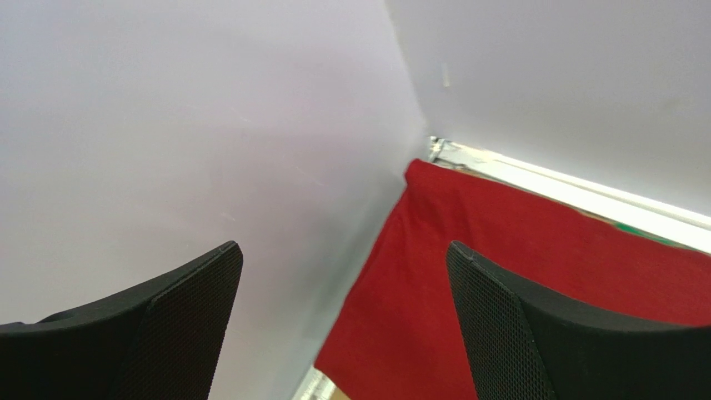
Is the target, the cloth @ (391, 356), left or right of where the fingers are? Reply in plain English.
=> That's right.
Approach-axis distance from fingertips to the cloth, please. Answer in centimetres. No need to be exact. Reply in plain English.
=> 3 cm in the pointing direction.
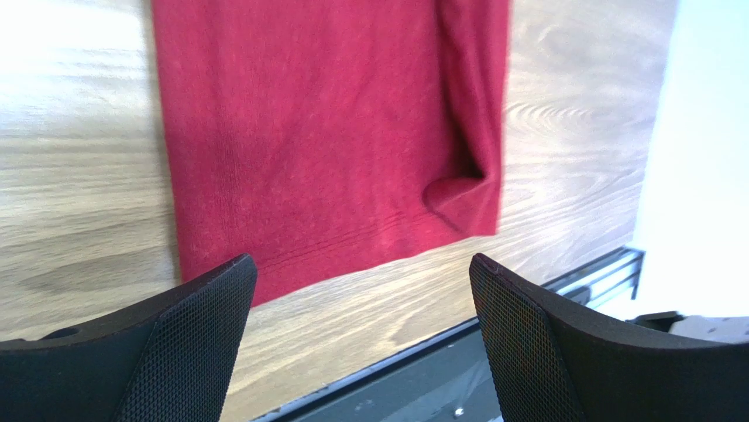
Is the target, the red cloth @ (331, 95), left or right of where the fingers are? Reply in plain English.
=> That's left.
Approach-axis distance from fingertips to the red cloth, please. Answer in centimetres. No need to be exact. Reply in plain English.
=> 11 cm in the pointing direction.
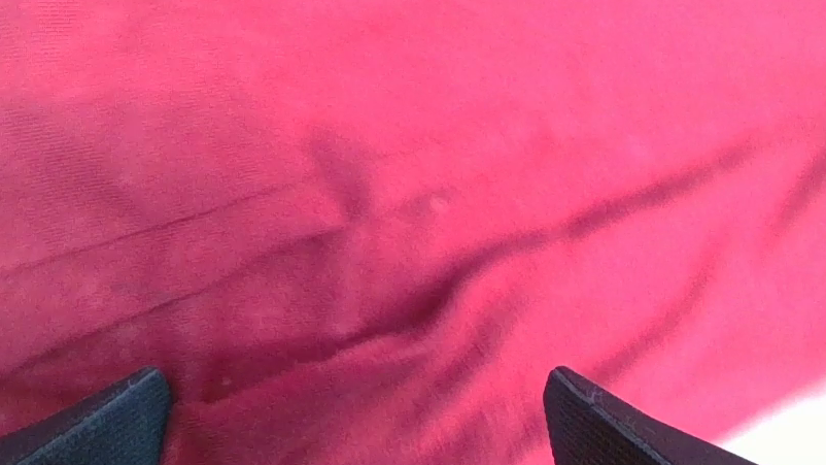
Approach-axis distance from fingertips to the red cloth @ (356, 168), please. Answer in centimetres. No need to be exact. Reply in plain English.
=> 5 cm in the pointing direction.
